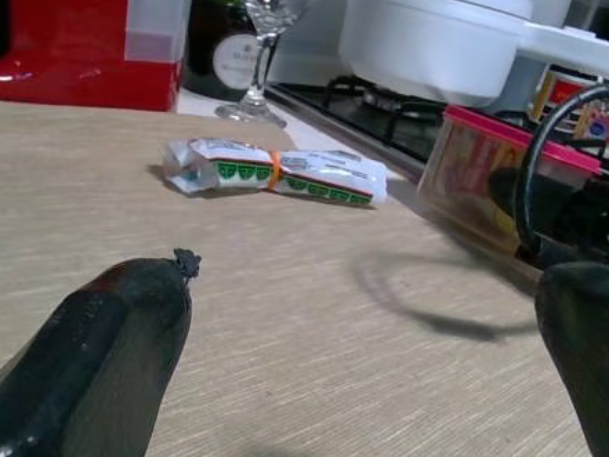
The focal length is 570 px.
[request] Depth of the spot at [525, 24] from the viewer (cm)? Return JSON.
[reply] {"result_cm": 55.6}
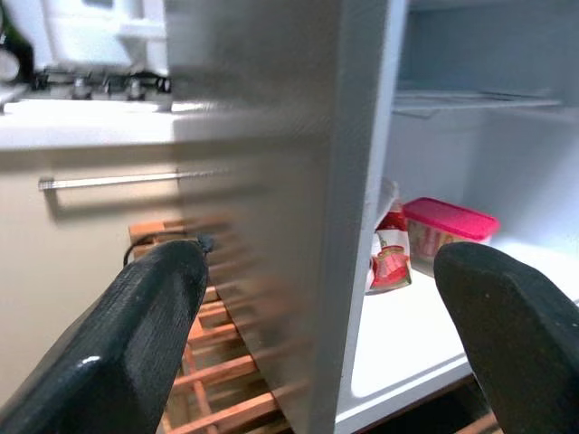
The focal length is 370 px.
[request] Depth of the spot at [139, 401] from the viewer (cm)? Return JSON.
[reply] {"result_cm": 6.6}
